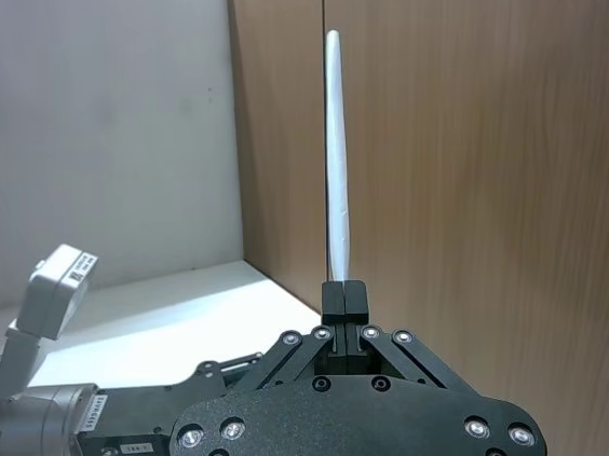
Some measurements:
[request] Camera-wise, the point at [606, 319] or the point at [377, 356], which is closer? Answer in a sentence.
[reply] The point at [377, 356] is closer.
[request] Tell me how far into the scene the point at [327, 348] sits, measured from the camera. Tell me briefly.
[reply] Close to 148 millimetres.
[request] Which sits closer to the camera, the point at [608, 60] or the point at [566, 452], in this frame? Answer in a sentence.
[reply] The point at [608, 60] sits closer.
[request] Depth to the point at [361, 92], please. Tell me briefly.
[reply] Depth: 530 millimetres.
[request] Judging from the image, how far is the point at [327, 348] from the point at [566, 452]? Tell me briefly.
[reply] 346 millimetres
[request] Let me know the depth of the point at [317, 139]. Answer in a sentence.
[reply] The point at [317, 139] sits about 632 millimetres away.
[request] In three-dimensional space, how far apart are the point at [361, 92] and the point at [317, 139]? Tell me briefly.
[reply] Around 120 millimetres, point to point.
